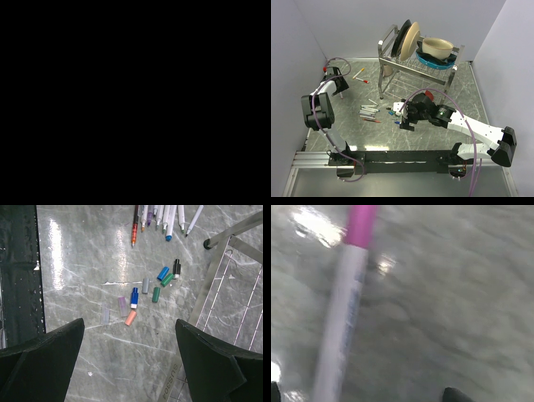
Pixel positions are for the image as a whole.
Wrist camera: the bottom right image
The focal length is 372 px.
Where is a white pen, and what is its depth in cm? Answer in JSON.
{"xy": [339, 330], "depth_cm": 18.1}
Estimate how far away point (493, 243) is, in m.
0.19
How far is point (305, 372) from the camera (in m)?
0.20
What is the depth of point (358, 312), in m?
0.19
